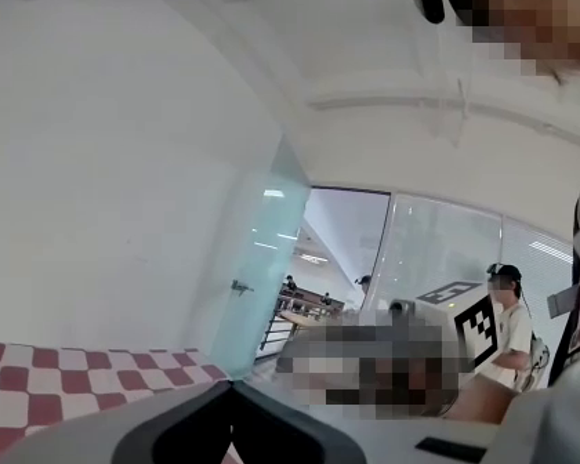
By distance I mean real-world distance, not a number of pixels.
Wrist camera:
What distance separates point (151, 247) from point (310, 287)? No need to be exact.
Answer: 321cm
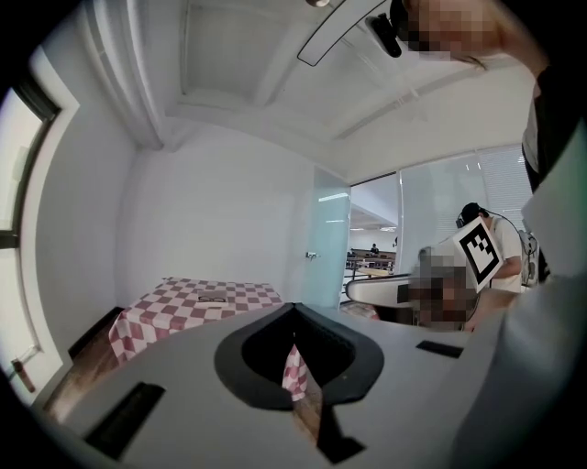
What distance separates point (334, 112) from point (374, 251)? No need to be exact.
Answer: 331cm
